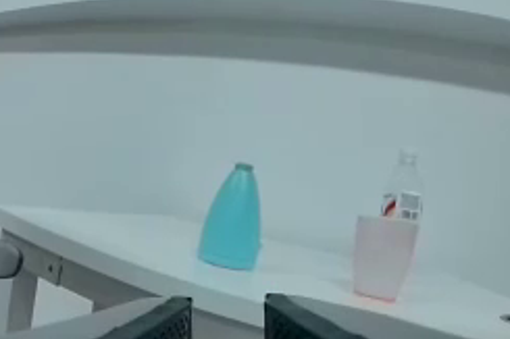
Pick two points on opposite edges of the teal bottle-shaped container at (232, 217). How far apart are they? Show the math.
True size ≈ 7.0 cm
Edges: (210, 211), (261, 221)
Apparent size = √((261 - 210)² + (221 - 211)²) = 52 px
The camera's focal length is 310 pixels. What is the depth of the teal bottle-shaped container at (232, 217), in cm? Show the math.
Depth = focal length · true size / apparent size = 310 · 7.0 / 52 = 41.7 cm
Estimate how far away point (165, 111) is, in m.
1.130
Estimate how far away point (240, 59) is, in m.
1.089
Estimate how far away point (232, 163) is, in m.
1.006
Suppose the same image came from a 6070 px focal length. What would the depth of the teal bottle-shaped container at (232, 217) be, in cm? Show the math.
Depth = focal length · true size / apparent size = 6070 · 7.0 / 52 = 817.1 cm
